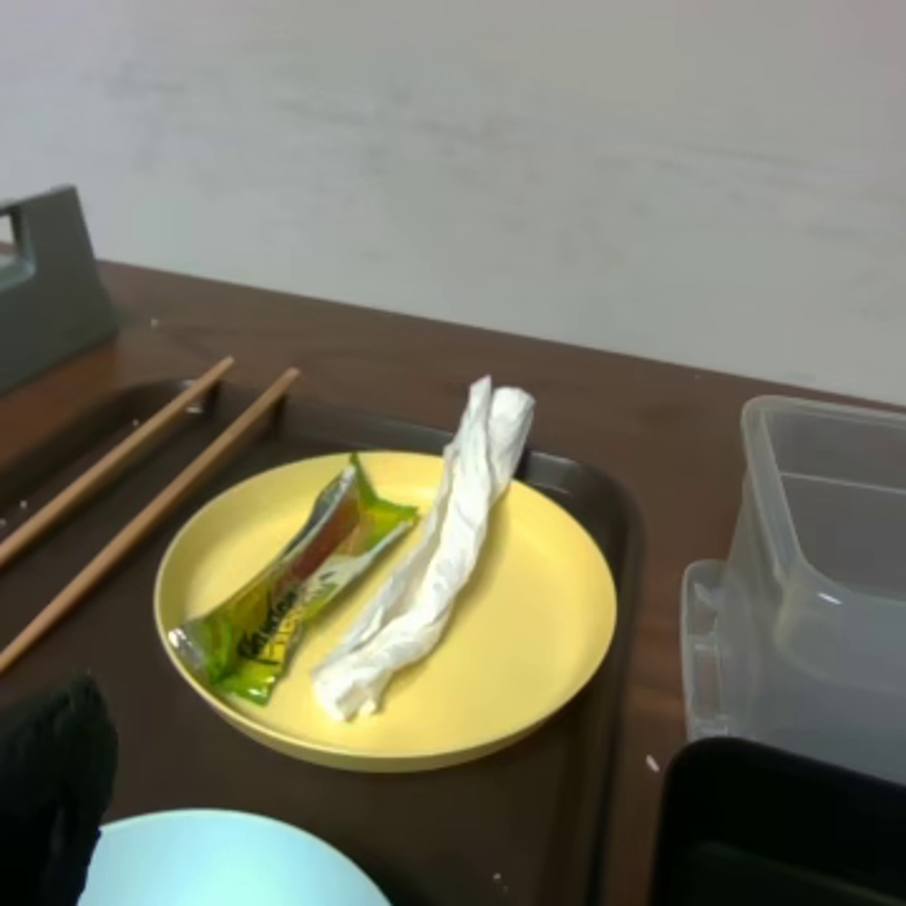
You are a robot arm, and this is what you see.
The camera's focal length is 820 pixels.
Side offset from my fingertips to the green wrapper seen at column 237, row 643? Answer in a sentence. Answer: The lateral shift required before the jaws line up with the green wrapper seen at column 237, row 643 is 10.0 cm to the left.
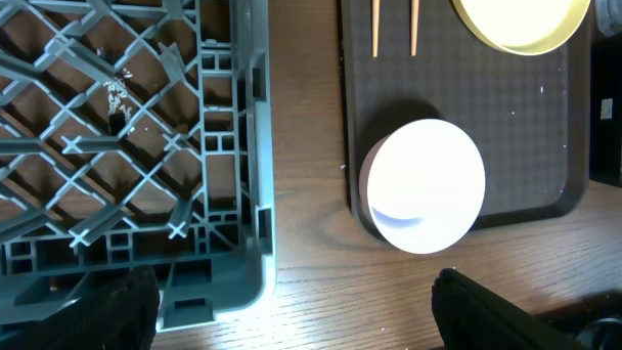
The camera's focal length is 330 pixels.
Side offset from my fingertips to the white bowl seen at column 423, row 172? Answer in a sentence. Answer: The lateral shift required before the jaws line up with the white bowl seen at column 423, row 172 is 12.7 cm to the right.
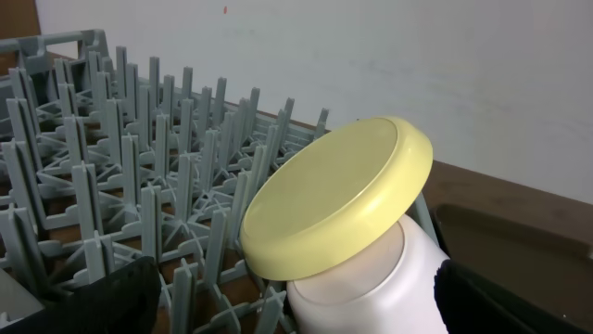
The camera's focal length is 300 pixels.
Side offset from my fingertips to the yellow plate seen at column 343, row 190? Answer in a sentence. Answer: The lateral shift required before the jaws line up with the yellow plate seen at column 343, row 190 is 3.1 cm to the right.
